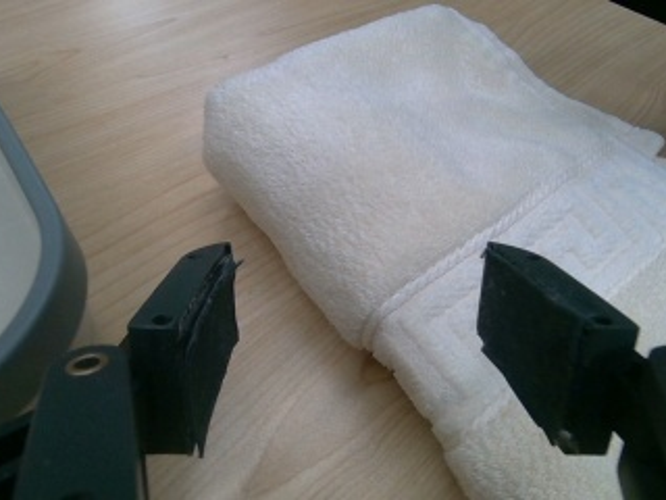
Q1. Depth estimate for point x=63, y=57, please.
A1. Point x=63, y=57 sits about 11.0 in away.

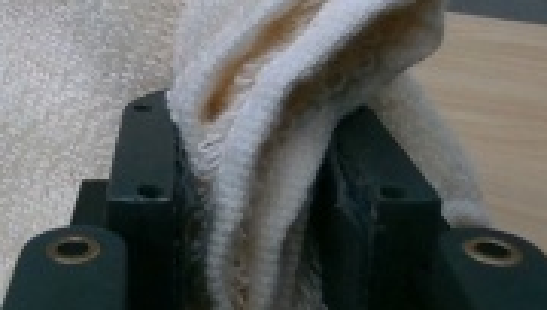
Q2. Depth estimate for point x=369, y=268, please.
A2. Point x=369, y=268 sits about 3.1 in away.

